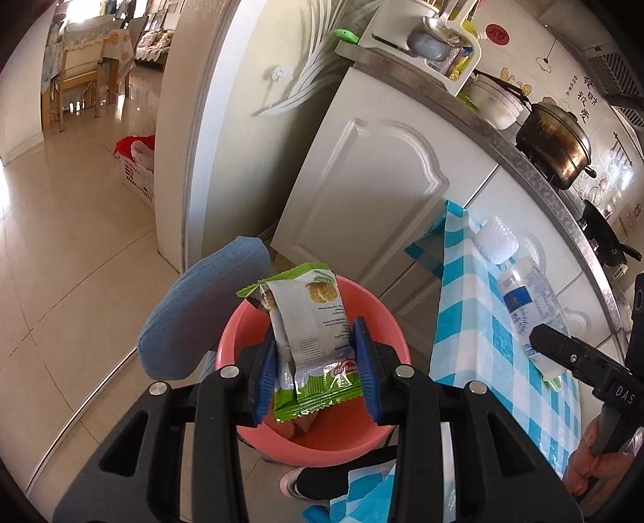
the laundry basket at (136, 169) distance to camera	78.2 cm
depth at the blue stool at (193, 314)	25.8 cm
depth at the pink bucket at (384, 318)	30.6 cm
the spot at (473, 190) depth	46.5 cm
